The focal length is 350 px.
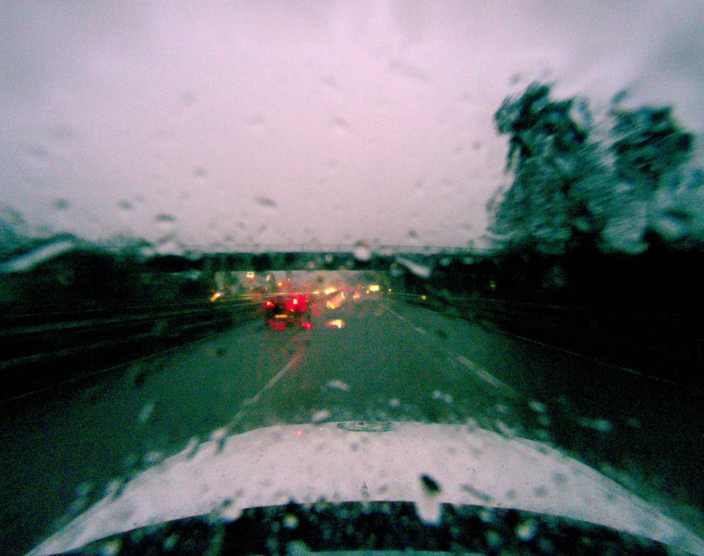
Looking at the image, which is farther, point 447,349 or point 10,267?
point 10,267

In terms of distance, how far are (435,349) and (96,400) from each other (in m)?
6.79

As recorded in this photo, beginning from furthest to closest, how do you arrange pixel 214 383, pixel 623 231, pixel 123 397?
1. pixel 623 231
2. pixel 214 383
3. pixel 123 397

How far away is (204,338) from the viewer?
11811 millimetres

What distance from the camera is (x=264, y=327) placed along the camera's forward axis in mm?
13692

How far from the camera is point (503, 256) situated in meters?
47.2

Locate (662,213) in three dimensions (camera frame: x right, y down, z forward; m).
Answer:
(30.18, -6.25, 33.57)

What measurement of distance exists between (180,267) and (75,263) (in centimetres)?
1240

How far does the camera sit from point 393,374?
629 centimetres

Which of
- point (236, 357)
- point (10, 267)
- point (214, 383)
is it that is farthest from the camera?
point (10, 267)

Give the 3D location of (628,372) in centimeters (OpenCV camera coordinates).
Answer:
(551, 185, 680)

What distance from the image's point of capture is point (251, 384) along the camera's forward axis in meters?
5.74

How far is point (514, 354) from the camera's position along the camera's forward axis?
801 cm

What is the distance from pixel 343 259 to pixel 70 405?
4497 centimetres

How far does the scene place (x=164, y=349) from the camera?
9635 mm

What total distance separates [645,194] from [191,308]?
4458cm

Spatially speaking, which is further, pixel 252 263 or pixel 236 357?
pixel 252 263

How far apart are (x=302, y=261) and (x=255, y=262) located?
6.41 m

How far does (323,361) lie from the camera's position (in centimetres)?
734

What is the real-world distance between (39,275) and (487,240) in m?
49.6

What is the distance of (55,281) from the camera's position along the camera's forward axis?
139 feet

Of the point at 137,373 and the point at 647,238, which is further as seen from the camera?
the point at 647,238

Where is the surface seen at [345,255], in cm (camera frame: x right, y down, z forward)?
(-79, -299, 4729)
